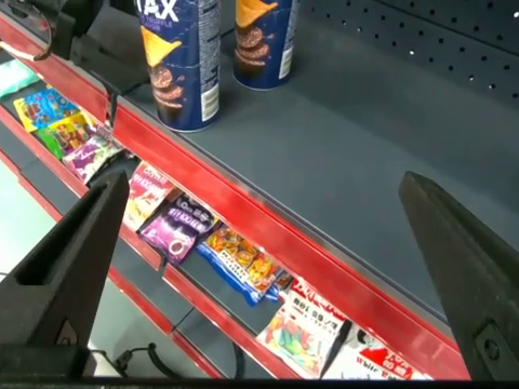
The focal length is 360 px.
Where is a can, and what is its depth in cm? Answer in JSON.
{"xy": [180, 23], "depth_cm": 25.3}
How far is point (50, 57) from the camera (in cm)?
42.6
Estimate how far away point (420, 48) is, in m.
0.427
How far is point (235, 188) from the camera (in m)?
0.317
